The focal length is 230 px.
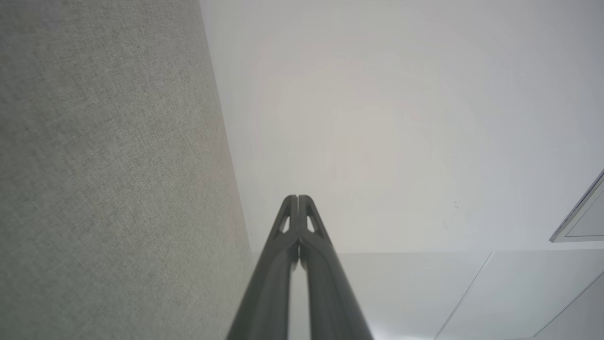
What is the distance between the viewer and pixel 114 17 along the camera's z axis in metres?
0.158

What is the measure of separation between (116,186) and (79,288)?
66 mm

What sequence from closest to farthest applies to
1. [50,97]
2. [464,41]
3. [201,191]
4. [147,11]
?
[50,97] → [147,11] → [201,191] → [464,41]

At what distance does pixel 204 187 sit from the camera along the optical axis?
0.919ft

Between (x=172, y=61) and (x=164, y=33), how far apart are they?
2.4 centimetres

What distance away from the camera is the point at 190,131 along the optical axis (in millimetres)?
253

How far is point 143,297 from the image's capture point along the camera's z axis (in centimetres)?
18.4

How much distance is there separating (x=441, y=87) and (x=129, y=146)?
0.539 m

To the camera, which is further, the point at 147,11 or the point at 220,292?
the point at 220,292

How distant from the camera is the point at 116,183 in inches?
6.35

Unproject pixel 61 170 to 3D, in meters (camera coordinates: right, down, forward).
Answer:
(-0.136, 0.003, 0.126)

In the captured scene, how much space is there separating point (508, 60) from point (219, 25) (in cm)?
57.7

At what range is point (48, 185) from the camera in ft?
0.391

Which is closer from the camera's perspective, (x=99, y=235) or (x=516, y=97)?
(x=99, y=235)

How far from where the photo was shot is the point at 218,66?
0.520 metres

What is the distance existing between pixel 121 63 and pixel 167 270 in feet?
0.588

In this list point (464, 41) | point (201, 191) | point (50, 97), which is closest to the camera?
point (50, 97)

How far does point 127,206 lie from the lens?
17.1cm

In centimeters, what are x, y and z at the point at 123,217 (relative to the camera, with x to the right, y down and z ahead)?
(-13.0, 3.9, 16.8)

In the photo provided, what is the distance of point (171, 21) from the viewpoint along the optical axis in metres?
0.223

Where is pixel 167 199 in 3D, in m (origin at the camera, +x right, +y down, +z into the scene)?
(-0.124, 0.032, 0.215)

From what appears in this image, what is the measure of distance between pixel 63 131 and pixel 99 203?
0.050 meters

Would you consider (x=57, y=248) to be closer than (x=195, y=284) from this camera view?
Yes
